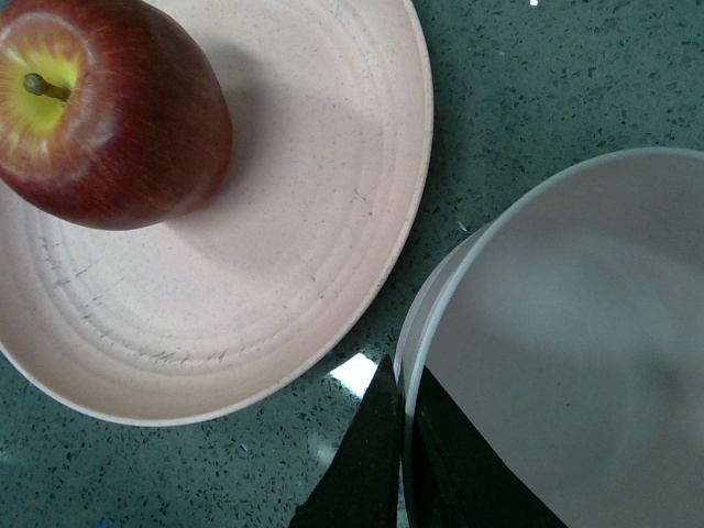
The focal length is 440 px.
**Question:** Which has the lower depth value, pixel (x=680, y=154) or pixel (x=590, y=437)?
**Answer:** pixel (x=680, y=154)

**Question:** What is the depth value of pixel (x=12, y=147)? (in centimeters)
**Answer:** 13.0 centimeters

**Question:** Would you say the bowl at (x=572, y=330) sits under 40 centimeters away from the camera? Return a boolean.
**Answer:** true

